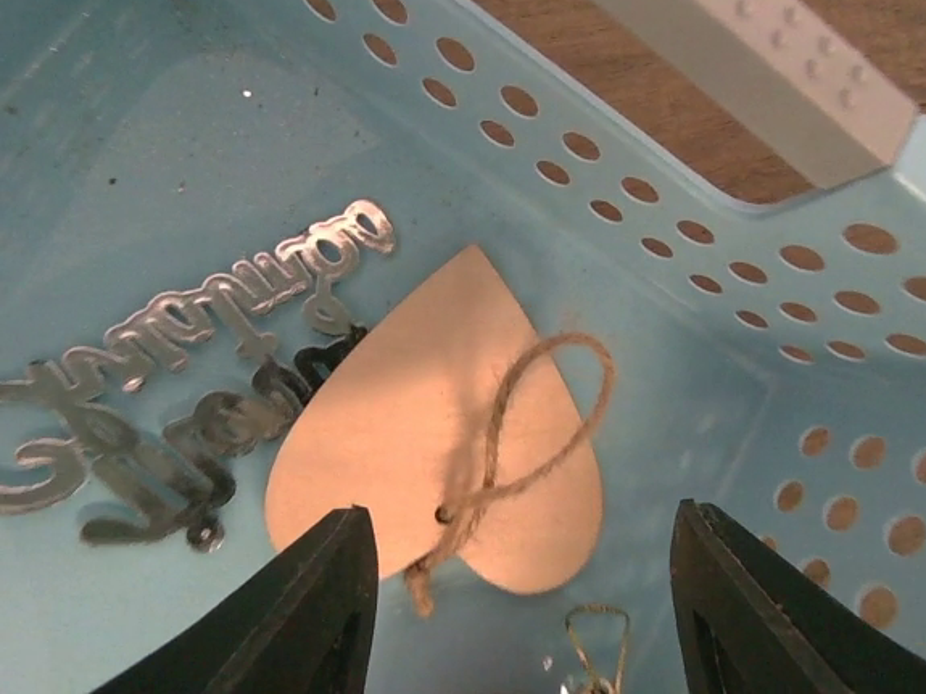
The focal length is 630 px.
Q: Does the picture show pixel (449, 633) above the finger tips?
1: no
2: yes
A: 1
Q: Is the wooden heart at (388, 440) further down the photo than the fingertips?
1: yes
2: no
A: 2
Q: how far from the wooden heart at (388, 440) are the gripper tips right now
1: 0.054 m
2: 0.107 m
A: 1
